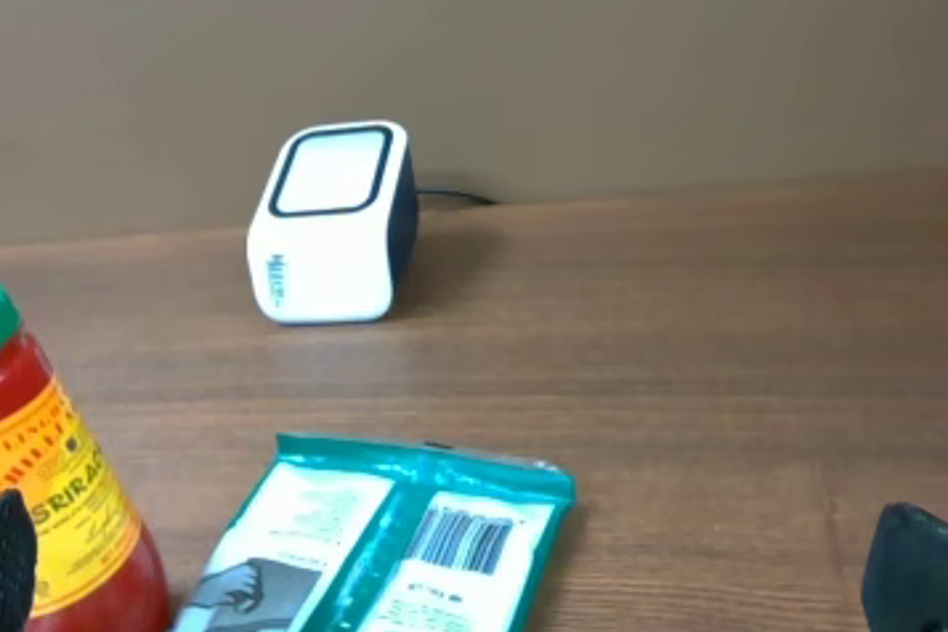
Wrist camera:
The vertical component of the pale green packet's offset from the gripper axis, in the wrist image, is 174 millimetres down.
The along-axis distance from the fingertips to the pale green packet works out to 146 millimetres.
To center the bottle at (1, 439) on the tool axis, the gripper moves 140 millimetres to the left and 98 millimetres down.
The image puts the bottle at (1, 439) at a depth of 264 millimetres.
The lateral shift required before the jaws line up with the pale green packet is 34 millimetres to the left.
